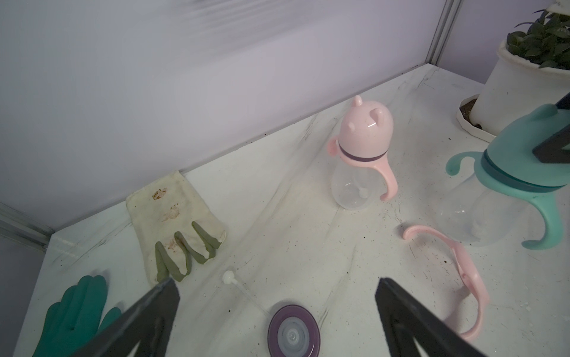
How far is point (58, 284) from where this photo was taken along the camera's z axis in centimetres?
36.7

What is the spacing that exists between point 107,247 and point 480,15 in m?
1.049

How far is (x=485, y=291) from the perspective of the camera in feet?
0.777

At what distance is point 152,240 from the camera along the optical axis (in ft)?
1.265

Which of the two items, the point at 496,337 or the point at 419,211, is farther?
the point at 419,211

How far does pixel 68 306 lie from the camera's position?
31.7 cm

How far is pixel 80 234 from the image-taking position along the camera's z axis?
43.1 cm

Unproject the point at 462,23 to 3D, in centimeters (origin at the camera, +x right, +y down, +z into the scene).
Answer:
(53.2, -41.3, 58.2)

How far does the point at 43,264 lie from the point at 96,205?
0.133m

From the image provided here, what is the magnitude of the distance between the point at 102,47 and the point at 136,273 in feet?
1.191

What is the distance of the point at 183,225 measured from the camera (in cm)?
39.6

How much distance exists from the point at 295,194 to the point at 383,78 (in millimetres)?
505

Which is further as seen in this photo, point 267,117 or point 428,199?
point 267,117

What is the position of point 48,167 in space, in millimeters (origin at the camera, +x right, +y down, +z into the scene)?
(-460, -15, 396)

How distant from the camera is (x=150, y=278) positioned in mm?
335

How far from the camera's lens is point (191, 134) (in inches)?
19.01

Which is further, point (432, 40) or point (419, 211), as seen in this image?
point (432, 40)

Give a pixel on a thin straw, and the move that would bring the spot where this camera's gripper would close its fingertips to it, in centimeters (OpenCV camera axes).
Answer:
[237,284], offset (-6.8, 11.3, 22.6)

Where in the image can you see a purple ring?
[293,332]
